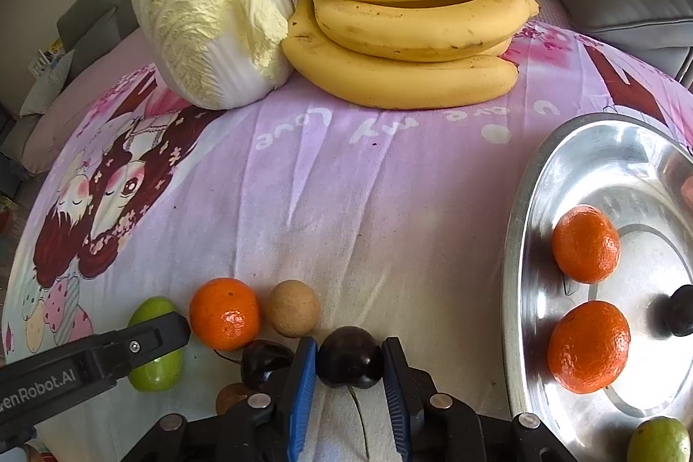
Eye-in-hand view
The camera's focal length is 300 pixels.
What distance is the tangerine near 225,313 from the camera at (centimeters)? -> 12.6 cm.
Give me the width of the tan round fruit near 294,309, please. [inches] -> 1.0 in.
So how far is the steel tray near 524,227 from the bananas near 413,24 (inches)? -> 5.2 in.
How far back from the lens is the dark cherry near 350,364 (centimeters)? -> 11.2 cm.
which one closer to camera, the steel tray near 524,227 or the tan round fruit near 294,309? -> The steel tray.
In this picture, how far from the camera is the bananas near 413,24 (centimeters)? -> 12.8 cm.
